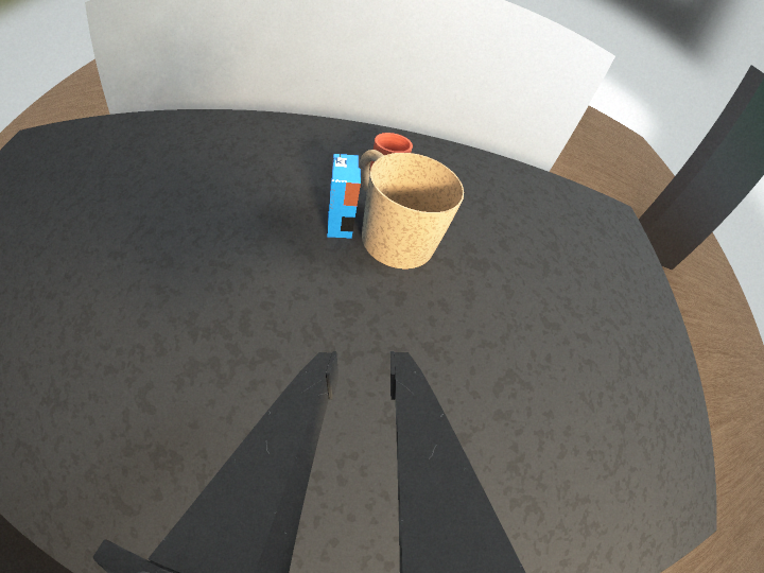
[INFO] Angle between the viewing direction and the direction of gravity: 35°
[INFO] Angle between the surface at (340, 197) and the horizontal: 90°
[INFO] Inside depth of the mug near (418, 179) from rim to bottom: 2.6 inches
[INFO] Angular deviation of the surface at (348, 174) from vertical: 90°
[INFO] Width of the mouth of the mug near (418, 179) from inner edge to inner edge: 2.8 inches
